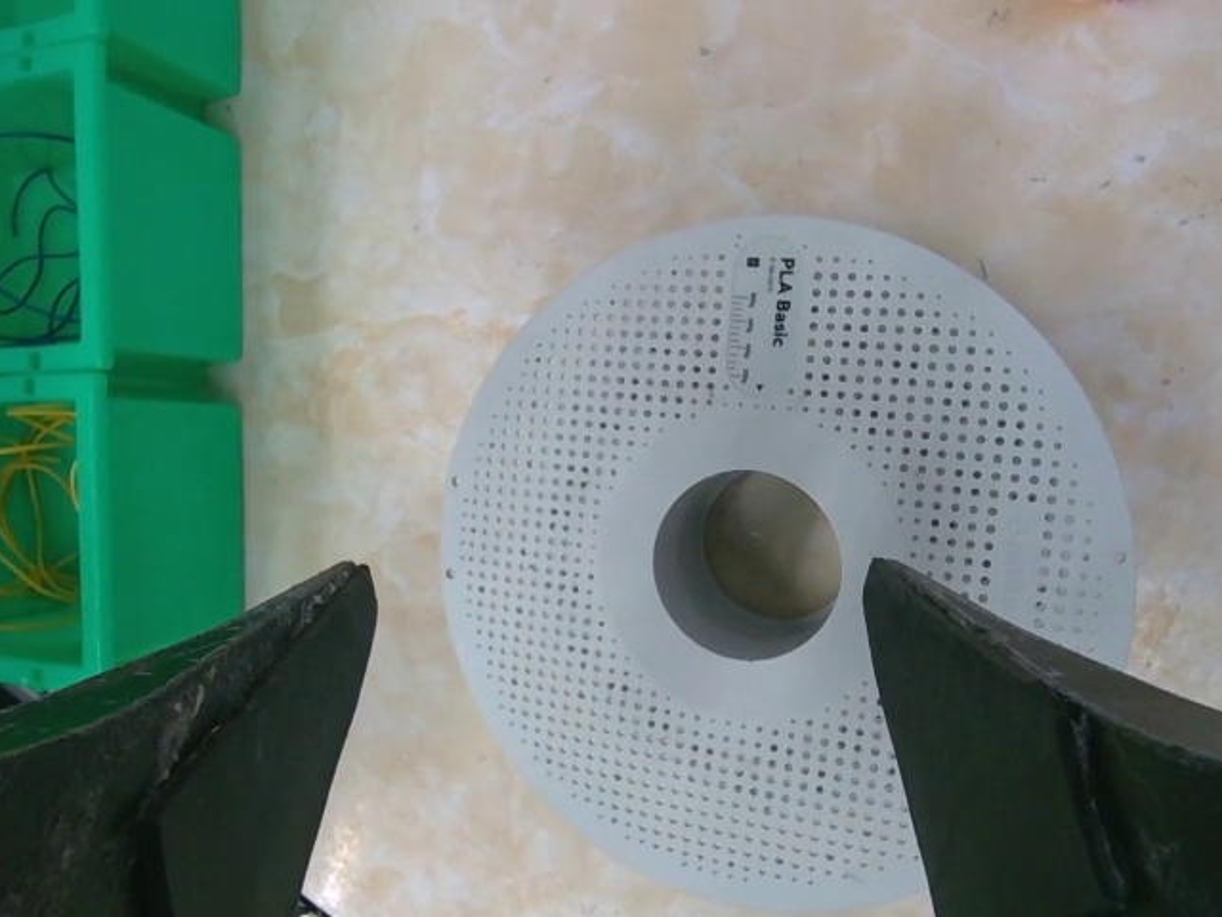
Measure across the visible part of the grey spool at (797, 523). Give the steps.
Real span ≈ 19.6 cm
Edge pixels: (550, 800), (1000, 298)
Apparent span = √((1000 − 550)² + (800 − 298)²) = 674 px
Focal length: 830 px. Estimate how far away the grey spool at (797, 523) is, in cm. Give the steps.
Distance = focal length × real span ÷ apparent span = 830 × 19.6 ÷ 674 = 24.1 cm
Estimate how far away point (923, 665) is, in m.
0.122
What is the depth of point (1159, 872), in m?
0.067
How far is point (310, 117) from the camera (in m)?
0.363
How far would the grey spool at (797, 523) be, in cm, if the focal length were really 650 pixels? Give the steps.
Distance = focal length × real span ÷ apparent span = 650 × 19.6 ÷ 674 = 18.9 cm
